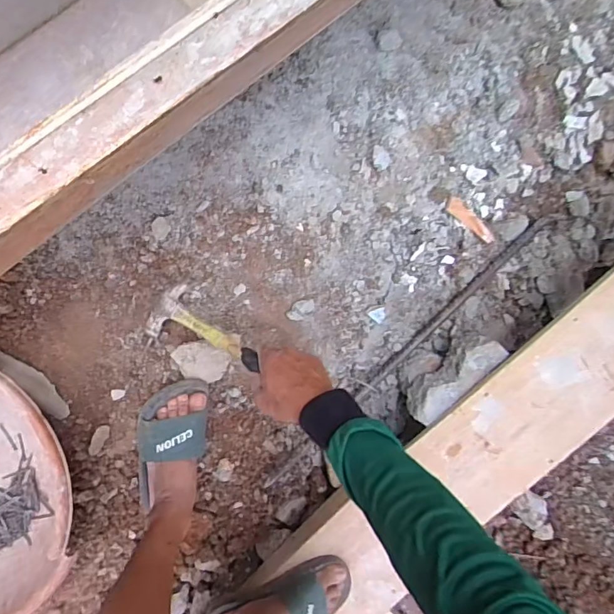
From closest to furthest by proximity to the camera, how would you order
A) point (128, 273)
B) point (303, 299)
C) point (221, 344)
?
point (221, 344) → point (128, 273) → point (303, 299)

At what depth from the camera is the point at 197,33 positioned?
1.181ft

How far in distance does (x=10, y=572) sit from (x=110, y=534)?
0.156 m

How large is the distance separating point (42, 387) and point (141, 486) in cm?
24.3

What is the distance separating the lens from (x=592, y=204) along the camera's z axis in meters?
1.068

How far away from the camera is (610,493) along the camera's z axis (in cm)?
110.1

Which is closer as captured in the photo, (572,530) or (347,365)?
(347,365)

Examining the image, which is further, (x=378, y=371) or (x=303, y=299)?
(x=378, y=371)

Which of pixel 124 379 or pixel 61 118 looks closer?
pixel 61 118

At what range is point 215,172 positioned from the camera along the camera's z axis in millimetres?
731

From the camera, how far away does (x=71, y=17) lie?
58.3 centimetres

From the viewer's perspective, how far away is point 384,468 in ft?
1.516

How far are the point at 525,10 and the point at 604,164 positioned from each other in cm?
36.1

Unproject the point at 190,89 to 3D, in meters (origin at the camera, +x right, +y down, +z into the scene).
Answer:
(-0.095, -0.175, 0.369)

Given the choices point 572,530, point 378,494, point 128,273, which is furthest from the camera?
point 572,530

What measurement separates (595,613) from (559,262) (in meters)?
0.679

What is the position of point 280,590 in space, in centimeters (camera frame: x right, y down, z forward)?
(-5.1, 48.6, 87.0)

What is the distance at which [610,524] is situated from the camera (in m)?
1.096

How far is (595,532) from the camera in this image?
3.608ft

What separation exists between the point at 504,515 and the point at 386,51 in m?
0.975

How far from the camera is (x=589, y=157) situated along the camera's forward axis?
1.059 m

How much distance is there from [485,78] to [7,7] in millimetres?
797

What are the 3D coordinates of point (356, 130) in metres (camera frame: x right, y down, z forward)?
(0.081, -0.302, 0.813)
